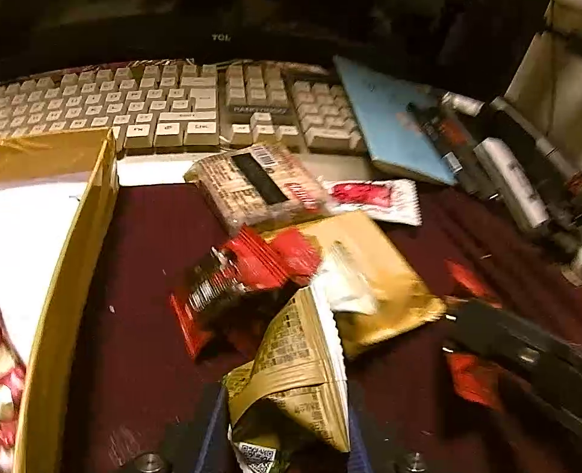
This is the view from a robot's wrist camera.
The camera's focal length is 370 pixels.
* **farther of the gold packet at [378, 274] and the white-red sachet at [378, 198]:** the white-red sachet
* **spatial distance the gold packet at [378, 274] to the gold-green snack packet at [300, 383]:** 3.4 in
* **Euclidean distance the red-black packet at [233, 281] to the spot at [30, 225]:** 6.2 in
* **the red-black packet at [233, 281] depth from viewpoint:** 5.9 in
